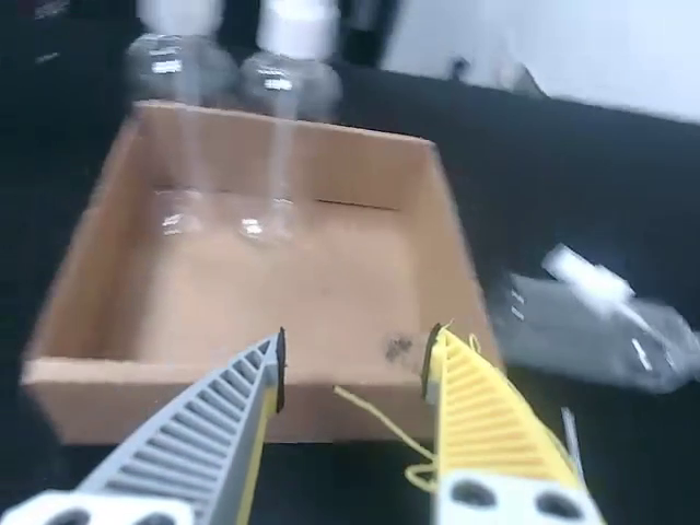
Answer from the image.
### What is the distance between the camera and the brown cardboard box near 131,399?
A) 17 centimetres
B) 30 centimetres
A

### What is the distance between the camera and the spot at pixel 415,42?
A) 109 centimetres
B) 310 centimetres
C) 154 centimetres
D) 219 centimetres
C

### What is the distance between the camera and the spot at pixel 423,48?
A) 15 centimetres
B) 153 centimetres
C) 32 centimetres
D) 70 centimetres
B

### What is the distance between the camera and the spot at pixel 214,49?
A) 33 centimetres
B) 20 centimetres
B

